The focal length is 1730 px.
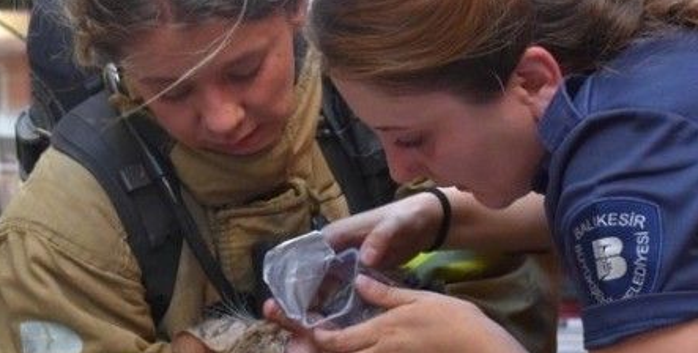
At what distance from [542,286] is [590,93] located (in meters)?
0.81

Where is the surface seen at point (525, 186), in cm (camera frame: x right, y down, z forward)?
(21, 1, 204)

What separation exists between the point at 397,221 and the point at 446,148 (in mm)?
451

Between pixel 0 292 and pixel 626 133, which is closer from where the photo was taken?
pixel 626 133

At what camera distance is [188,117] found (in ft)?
7.94

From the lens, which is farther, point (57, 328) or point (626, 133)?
point (57, 328)

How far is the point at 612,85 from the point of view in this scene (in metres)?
1.88

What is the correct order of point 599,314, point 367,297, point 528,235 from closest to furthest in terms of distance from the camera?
point 599,314, point 367,297, point 528,235

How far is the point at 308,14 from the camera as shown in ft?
6.98

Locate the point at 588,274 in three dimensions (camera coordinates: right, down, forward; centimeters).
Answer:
(25, 10, 179)

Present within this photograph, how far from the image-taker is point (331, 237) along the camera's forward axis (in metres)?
2.42

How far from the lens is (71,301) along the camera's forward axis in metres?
2.36

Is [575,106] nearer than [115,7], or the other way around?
[575,106]

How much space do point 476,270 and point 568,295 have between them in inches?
40.2

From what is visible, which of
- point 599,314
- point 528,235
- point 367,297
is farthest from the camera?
point 528,235

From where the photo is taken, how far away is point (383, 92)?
78.0 inches

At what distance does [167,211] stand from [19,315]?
0.25 meters

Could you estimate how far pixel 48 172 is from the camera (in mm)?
2449

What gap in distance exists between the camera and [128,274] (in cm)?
240

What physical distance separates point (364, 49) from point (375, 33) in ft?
0.08

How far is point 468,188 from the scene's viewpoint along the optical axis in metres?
2.06

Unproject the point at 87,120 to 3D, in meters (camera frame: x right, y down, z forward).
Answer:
(-0.38, -0.08, 2.52)

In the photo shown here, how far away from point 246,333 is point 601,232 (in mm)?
679
